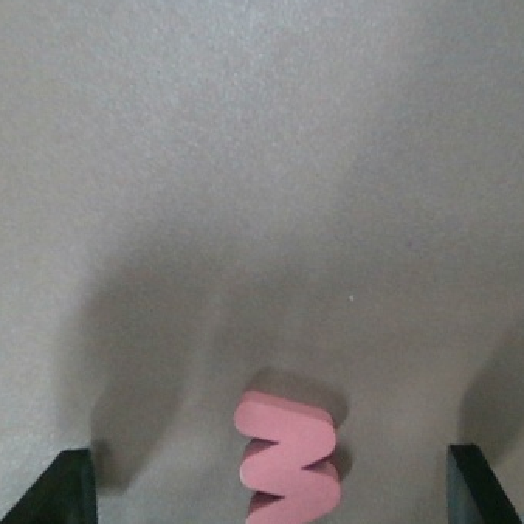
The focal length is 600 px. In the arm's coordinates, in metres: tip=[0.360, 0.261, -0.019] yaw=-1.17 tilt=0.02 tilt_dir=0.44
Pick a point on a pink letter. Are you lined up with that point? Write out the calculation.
Pink letter: pixel (293, 434)
Where the gripper would land: (272, 454)
Offset right in the picture ≈ 0.007 m
Offset up in the picture ≈ 0.013 m
Picture right, in the arm's axes = (cos(yaw), sin(yaw)) = (cos(-1.17), sin(-1.17)) = (0.390, -0.921)
Picture up, in the arm's axes = (-sin(yaw), cos(yaw)) = (0.921, 0.390)
Move = offset right × picture right + offset up × picture up = 0.007 × (0.390, -0.921) + 0.013 × (0.921, 0.390) = (0.015, -0.001) m
New position = tip + move = (0.360, 0.261) + (0.015, -0.001) = (0.375, 0.260) m
Distance to move = √(0.015² + (-0.001)²) = 0.015 m
Lined up (within 0.02 m)? 0.015 < 0.02, so yes
